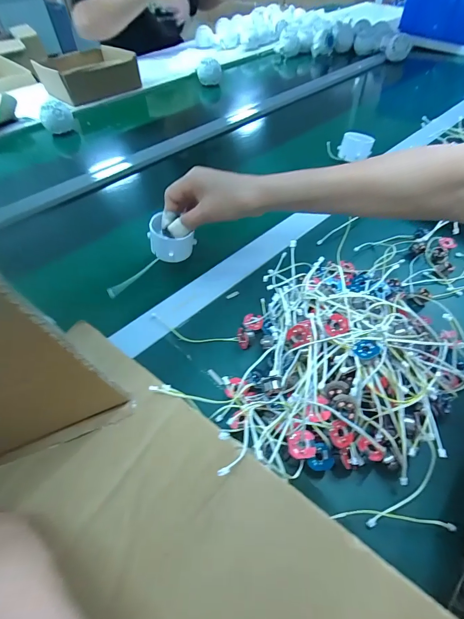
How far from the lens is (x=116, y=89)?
85.9 centimetres

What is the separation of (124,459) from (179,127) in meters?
0.959

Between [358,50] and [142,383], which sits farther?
[358,50]

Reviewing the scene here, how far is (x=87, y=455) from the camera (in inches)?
8.80

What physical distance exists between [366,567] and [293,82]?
1.338 meters

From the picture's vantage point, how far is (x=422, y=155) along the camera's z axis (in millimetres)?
298

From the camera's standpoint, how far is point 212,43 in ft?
3.822

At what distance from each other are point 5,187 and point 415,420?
86.5 cm

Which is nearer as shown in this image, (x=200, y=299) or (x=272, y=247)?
(x=200, y=299)

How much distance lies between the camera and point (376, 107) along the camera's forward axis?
1131 mm

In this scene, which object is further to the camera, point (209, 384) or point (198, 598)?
point (209, 384)

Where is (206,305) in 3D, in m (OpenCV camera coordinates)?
(-0.029, -0.004, 0.360)

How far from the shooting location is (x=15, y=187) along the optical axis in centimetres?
71.9

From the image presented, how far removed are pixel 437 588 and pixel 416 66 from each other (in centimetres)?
130.1

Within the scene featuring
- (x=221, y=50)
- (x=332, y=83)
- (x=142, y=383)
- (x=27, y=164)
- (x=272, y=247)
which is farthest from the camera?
(x=221, y=50)

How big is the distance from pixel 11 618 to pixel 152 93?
1072mm

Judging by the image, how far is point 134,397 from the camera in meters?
0.236

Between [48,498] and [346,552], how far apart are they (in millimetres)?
187

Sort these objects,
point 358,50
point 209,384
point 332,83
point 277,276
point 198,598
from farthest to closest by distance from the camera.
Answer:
point 358,50 > point 332,83 > point 277,276 > point 209,384 > point 198,598

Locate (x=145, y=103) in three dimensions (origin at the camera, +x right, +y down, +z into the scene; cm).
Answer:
(-23.2, -55.4, 86.0)

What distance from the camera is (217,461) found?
7.89 inches

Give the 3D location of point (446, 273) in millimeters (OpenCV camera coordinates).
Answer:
(254, -42, 379)

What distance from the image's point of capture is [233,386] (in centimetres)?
28.9
